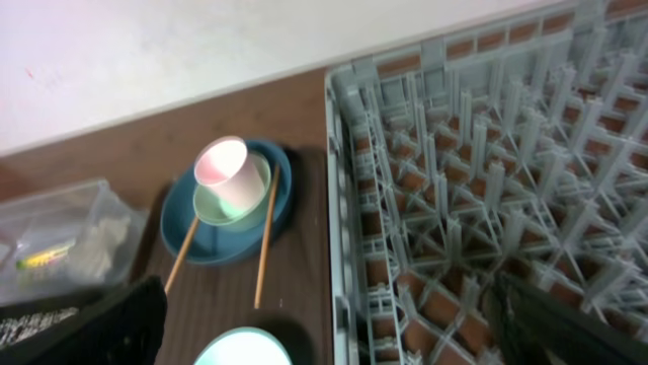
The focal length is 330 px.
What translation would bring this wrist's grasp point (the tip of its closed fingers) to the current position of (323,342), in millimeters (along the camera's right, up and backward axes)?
(3, -138, -257)

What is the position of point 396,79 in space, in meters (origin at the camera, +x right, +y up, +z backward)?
(0.109, 0.146, -0.472)

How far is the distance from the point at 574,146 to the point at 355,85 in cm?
27.9

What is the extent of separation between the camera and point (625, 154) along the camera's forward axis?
12.38 inches

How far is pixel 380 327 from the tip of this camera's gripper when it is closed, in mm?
276

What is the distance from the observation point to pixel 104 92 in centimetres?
72.0

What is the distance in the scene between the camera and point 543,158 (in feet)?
1.25

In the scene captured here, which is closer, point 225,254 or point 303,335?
point 303,335

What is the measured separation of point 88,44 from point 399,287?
710 mm

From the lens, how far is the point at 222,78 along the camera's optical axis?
68.6 cm

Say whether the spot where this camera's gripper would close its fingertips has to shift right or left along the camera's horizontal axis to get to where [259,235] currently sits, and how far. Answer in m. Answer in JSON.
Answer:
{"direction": "left", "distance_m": 0.084}

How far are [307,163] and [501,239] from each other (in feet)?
0.93

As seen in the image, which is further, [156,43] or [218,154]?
[156,43]

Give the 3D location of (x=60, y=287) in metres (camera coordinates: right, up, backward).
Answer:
(-0.394, -0.161, -0.492)

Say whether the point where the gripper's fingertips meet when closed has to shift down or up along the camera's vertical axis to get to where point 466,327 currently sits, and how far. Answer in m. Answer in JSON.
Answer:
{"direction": "down", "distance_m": 0.106}

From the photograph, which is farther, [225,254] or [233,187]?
[225,254]

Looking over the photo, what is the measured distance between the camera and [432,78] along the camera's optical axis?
0.47 m

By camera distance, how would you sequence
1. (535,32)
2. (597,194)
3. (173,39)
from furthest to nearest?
1. (173,39)
2. (535,32)
3. (597,194)

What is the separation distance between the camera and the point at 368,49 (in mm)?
630

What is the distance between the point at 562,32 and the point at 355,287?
1.345 feet

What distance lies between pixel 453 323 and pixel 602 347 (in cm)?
28.9

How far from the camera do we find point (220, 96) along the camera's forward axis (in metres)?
0.71

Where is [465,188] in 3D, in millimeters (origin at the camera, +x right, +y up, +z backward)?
(173, -8, -394)

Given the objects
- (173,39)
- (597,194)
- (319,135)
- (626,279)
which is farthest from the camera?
(173,39)

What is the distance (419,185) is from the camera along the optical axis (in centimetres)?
42.1

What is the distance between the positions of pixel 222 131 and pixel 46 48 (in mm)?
383

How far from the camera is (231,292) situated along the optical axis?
16.63 inches
